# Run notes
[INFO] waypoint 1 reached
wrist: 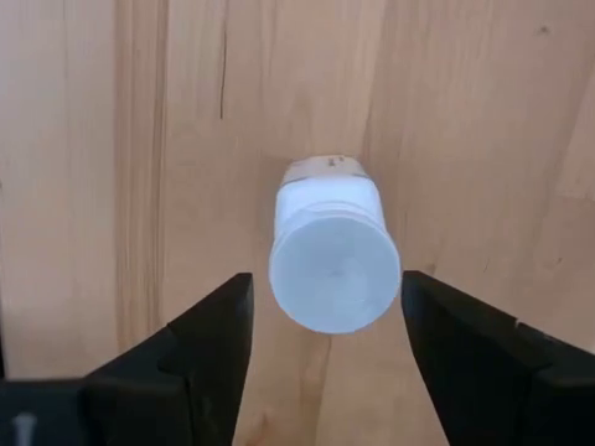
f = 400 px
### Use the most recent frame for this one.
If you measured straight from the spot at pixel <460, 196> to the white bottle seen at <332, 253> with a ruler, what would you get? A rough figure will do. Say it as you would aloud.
Eleven centimetres

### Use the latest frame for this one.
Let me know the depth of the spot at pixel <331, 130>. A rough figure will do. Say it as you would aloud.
Nineteen centimetres

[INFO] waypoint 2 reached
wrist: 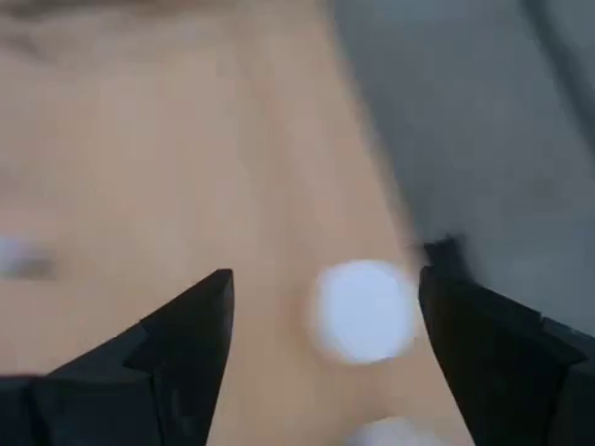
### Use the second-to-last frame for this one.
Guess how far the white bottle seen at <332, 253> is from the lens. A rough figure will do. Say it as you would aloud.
Twelve centimetres

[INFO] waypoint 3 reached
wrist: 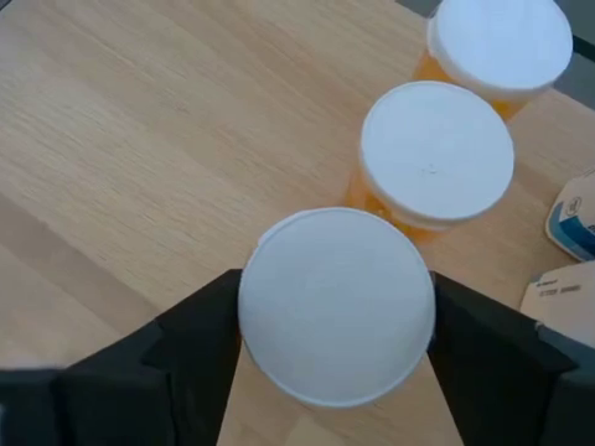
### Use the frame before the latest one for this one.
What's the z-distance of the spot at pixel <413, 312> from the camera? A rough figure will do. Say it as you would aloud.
Eighteen centimetres

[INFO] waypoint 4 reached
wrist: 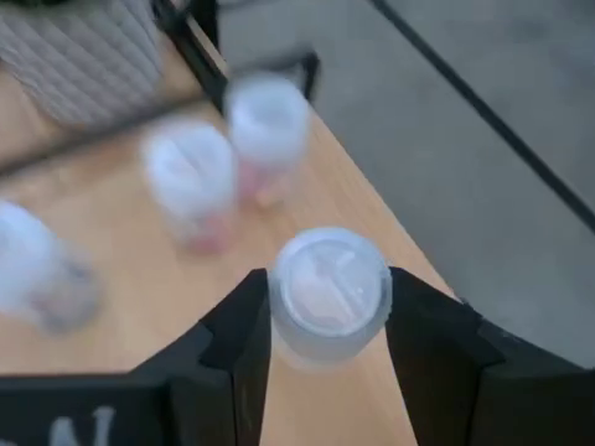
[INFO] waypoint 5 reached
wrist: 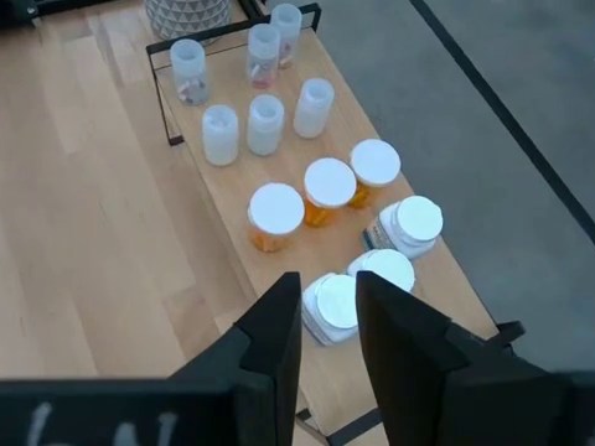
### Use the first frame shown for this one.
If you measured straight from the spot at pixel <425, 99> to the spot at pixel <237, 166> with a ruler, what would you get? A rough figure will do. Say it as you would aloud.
Nine centimetres

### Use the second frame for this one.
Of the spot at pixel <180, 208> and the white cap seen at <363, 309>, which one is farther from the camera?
The spot at pixel <180, 208>

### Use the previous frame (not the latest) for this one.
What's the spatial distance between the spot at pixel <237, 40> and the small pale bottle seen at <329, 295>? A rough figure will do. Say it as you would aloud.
One hundred sixty-three centimetres

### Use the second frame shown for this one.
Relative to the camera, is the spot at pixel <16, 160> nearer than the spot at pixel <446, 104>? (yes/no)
Yes

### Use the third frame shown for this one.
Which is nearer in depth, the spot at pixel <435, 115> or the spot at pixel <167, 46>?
The spot at pixel <435, 115>

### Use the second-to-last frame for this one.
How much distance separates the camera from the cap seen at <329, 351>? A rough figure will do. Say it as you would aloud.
Eleven centimetres

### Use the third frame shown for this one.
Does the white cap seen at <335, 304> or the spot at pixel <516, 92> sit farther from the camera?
The spot at pixel <516, 92>

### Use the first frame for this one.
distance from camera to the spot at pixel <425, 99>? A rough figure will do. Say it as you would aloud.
Eighteen centimetres

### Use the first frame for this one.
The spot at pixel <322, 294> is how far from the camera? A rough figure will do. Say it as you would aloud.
Twelve centimetres

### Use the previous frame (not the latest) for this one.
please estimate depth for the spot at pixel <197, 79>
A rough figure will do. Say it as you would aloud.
Forty-three centimetres

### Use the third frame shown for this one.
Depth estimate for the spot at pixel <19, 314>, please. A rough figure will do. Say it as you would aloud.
Thirty centimetres

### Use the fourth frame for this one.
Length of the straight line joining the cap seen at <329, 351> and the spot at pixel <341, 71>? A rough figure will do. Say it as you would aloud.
One hundred fifty-seven centimetres

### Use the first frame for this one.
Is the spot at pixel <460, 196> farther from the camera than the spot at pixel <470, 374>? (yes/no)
Yes

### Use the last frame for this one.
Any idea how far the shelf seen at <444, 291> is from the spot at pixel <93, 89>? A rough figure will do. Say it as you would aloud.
Fifty-four centimetres

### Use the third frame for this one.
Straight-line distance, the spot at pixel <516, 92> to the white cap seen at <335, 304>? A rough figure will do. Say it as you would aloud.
Nine centimetres

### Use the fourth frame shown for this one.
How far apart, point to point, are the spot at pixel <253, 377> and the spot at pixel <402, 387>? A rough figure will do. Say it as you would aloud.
Four centimetres

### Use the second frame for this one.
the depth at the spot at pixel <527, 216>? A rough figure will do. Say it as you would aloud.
One hundred twenty-six centimetres

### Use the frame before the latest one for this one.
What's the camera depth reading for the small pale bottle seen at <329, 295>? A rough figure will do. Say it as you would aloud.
Eleven centimetres

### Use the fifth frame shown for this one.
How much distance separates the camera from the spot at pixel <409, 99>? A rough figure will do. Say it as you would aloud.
One hundred sixty-seven centimetres

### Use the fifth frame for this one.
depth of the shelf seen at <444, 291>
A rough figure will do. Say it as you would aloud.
Thirty-nine centimetres

